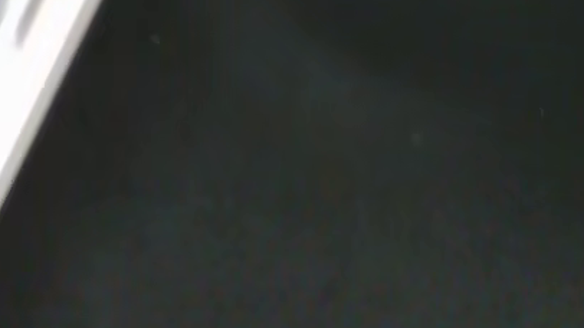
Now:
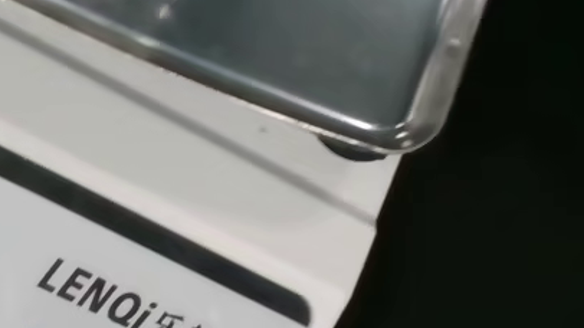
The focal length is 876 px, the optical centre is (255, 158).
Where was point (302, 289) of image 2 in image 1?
out of view
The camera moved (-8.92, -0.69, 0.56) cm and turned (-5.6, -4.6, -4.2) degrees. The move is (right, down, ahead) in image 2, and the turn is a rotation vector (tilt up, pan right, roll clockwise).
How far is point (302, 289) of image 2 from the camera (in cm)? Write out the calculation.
Match in image 1: out of view, so can't triangulate
Depth by eye: about 19.6 cm
